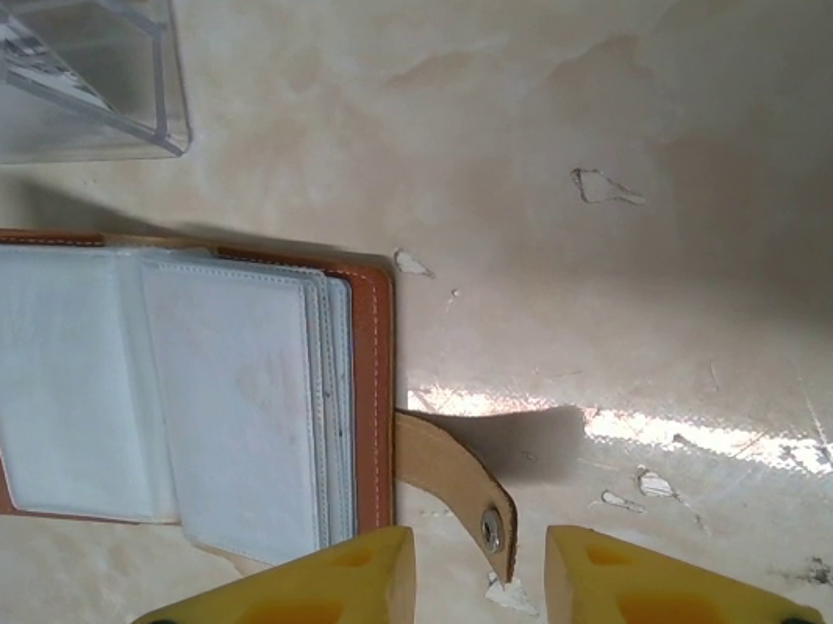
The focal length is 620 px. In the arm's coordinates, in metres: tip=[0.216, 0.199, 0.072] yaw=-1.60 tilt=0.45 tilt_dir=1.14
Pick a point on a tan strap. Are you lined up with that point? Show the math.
Tan strap: at (433, 463)
Where the gripper would land: (587, 401)
Offset right in the image ≈ -0.041 m
Offset up in the image ≈ -0.024 m
Image right, in the arm's axes = (cos(yaw), sin(yaw)) = (cos(-1.60), sin(-1.60)) = (-0.029, -1.000)
Image up, in the arm's axes = (-sin(yaw), cos(yaw)) = (1.000, -0.029)
Move = offset right × image right + offset up × image up = -0.041 × (-0.029, -1.000) + (-0.024) × (1.000, -0.029) = (-0.023, 0.042) m
Goal = tip + move = (0.216, 0.199) + (-0.023, 0.042) = (0.193, 0.241) m
Distance to move = √((-0.023)² + 0.042²) = 0.048 m
Lined up (within 0.02 m)? 0.048 ≥ 0.02, so no
